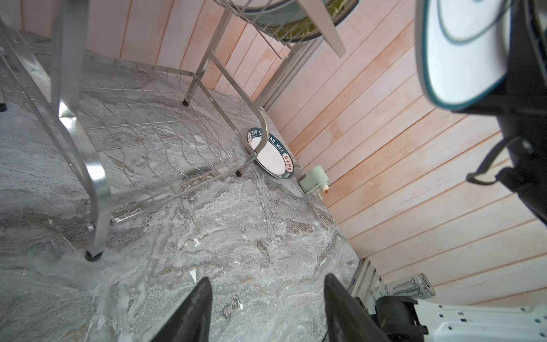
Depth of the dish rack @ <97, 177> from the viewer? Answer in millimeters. 160 millimeters
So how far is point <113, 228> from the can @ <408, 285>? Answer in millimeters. 691 millimeters
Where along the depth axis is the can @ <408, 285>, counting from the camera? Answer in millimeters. 527 millimeters
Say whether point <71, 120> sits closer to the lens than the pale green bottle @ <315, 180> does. Yes
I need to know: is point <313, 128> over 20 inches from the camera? Yes
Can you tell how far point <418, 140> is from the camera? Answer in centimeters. 61.0 centimeters
